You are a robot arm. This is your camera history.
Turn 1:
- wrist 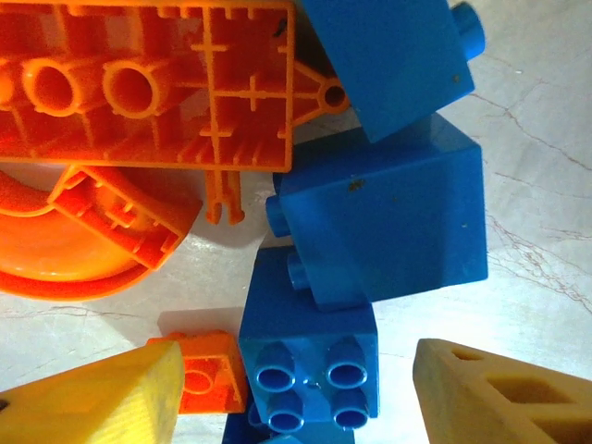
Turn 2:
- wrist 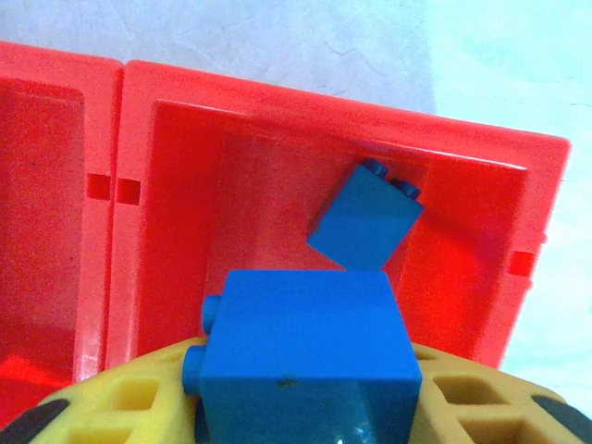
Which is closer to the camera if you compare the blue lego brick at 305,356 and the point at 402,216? the blue lego brick at 305,356
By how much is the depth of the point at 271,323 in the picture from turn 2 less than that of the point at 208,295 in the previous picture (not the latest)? 53 mm
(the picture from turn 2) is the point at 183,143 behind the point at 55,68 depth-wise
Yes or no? yes
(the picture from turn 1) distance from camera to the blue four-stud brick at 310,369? 85 mm
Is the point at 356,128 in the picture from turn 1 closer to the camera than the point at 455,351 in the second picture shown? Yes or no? yes
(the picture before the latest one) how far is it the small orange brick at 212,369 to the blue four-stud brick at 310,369 58 mm
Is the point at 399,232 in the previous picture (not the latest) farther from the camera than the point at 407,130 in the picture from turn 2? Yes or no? no
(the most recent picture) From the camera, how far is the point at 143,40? 168 mm
